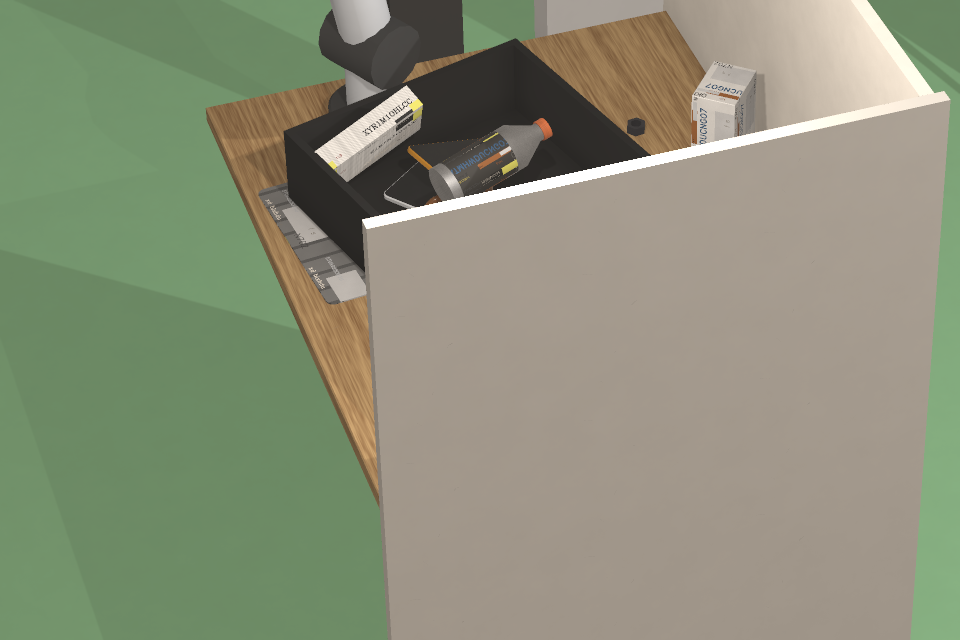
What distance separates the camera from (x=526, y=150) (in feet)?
16.163

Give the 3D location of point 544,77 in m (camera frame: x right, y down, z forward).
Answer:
(0.095, -0.356, 5.116)

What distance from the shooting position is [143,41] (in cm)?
694.5

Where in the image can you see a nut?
[636, 126]

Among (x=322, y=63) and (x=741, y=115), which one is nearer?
(x=741, y=115)

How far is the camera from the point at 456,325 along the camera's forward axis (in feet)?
14.366

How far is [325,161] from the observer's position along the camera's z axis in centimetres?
495.8

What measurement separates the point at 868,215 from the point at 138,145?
249.0 cm

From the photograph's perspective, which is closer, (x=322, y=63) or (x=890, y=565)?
(x=890, y=565)

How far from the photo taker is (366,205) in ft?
16.003

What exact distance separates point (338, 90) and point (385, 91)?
0.170 meters

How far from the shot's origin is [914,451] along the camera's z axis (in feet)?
15.699

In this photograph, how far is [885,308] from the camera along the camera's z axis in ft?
15.084

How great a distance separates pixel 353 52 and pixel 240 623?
1083 mm

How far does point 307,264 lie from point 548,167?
15.97 inches

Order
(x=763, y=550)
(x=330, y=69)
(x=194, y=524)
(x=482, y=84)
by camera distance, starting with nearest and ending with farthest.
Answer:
(x=763, y=550) → (x=482, y=84) → (x=194, y=524) → (x=330, y=69)

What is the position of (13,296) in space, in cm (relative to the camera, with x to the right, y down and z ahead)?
(-84.8, -4.3, 634.3)

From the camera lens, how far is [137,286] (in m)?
6.356
